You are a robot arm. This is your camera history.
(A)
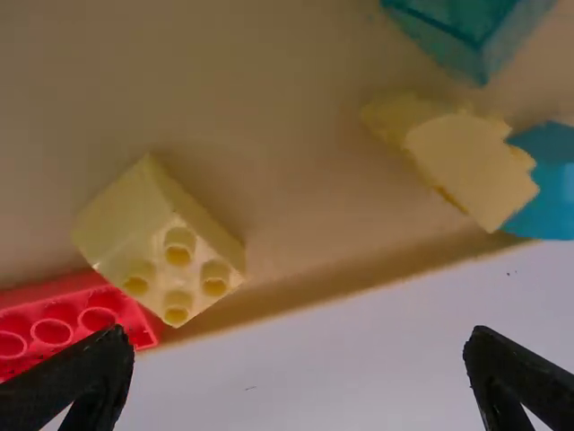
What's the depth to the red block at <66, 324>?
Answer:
12.1 cm
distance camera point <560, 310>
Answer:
19.0 cm
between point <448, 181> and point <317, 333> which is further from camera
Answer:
Point <317, 333>
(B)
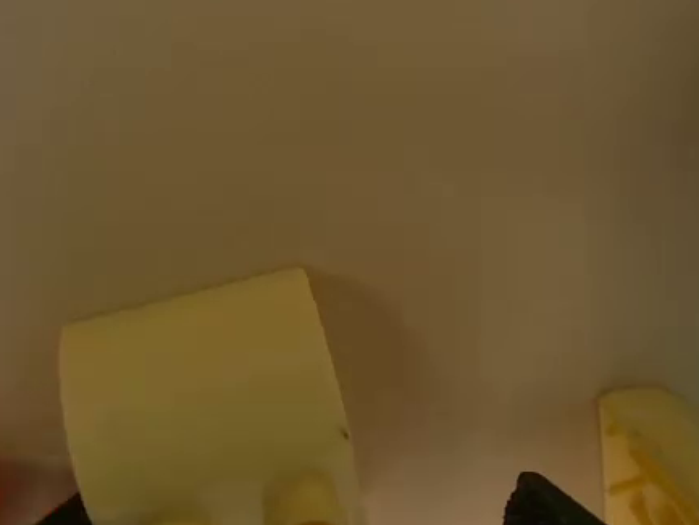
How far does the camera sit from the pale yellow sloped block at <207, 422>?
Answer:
7.0 cm
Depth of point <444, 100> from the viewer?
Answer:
7.8 cm
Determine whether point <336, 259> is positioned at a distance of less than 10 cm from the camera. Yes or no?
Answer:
Yes
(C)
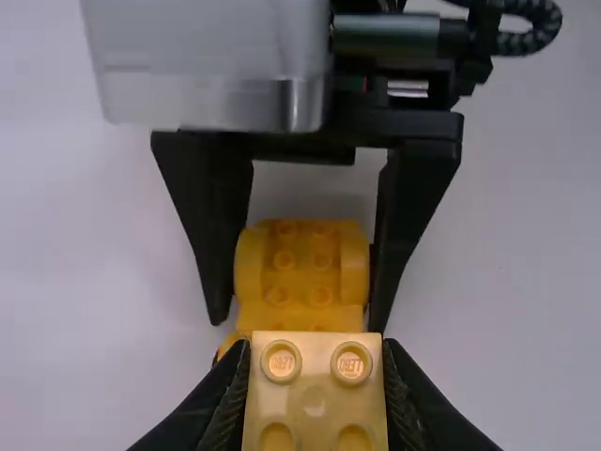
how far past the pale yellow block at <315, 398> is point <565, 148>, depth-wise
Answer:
13.4 cm
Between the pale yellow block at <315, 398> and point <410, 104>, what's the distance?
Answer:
9.1 cm
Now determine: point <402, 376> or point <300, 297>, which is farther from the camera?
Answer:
Point <300, 297>
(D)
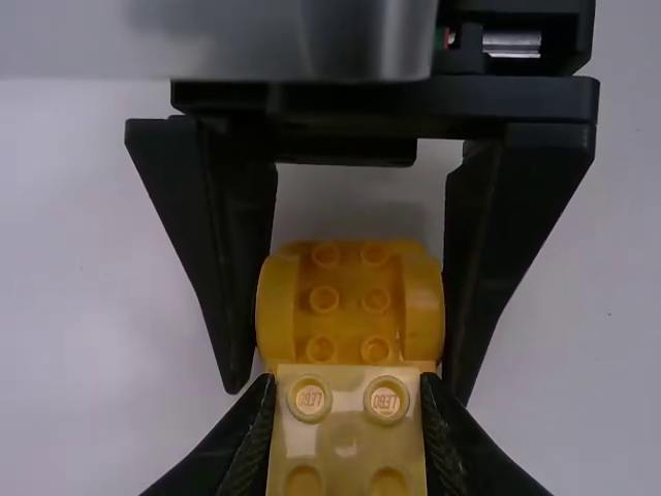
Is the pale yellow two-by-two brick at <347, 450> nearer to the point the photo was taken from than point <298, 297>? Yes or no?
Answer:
Yes
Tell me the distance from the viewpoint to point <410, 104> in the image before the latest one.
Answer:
11.6 cm
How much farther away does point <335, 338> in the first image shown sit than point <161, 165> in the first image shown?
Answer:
5.6 cm
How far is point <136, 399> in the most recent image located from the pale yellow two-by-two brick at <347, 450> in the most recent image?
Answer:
8.8 cm
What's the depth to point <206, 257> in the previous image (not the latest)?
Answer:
13.6 cm
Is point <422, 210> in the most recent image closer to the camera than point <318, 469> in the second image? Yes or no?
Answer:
No
